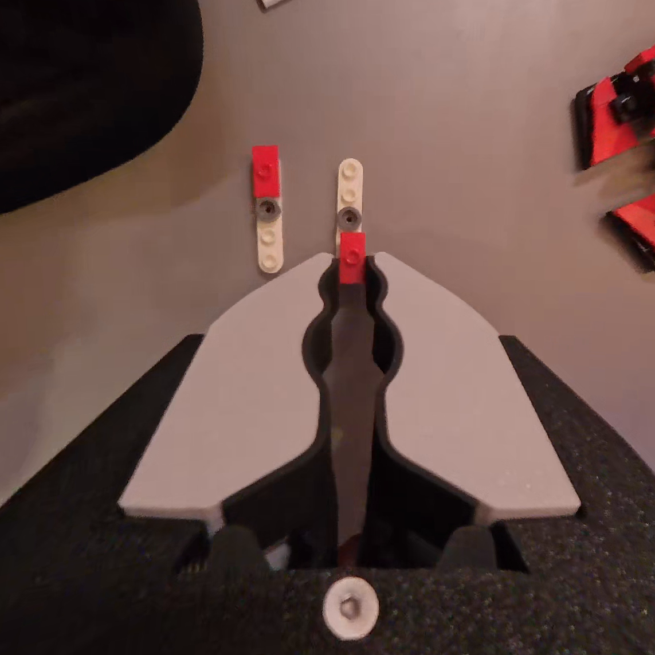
Query: distance camera the surface at x=397, y=177
Give it in centimeters.
Result: 14.7 centimetres
Query: What distance separates the surface at x=162, y=218 from the camera? Give it in centimeters.
Result: 15.3 centimetres
Query: Checking: how far is the surface at x=162, y=218 from the surface at x=397, y=177? Give it in centimeters.
Result: 7.9 centimetres
Query: Please determine whether the surface at x=634, y=103 is closer to the camera than the surface at x=78, y=532. Write 1 for yes and 0 for no.
Result: 0
Query: Has the surface at x=516, y=277 got more than 20 centimetres of space between it and the camera? Write 1 for yes and 0 for no.
Result: 0
Query: i need the depth for the surface at x=362, y=597
Give it in centimeters.
Result: 5.4 centimetres
Query: In this picture, how far from the camera is the surface at x=478, y=502? Give it in centimeters.
Result: 6.5 centimetres
